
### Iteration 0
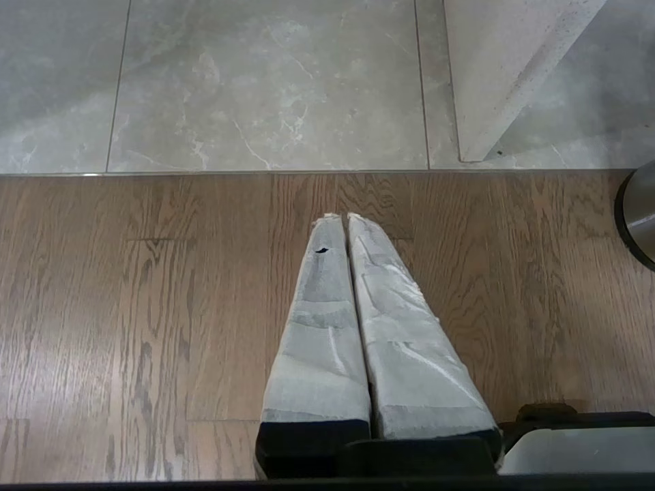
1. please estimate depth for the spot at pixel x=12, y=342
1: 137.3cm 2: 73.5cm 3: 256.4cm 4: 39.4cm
2
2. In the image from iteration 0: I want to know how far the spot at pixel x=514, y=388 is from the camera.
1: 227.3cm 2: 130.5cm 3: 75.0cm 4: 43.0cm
3

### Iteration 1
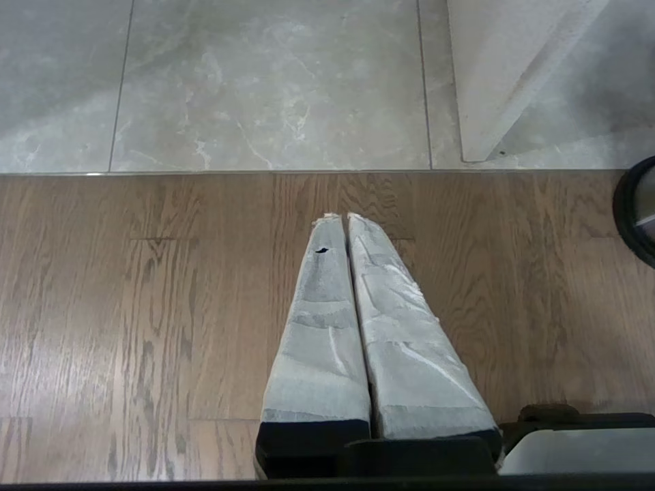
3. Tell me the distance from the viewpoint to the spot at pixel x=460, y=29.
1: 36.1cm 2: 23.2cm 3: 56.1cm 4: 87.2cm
4
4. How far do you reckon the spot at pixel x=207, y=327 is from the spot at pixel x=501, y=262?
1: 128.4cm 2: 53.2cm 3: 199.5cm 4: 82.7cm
2
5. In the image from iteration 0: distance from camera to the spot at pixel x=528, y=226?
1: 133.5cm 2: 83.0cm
2
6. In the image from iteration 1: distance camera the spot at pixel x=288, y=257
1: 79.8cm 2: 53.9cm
1
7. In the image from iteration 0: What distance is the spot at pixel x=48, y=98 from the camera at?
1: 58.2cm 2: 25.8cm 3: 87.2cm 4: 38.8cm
3
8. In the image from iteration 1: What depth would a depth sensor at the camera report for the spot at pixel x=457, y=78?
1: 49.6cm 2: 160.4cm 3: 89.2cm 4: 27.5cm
3
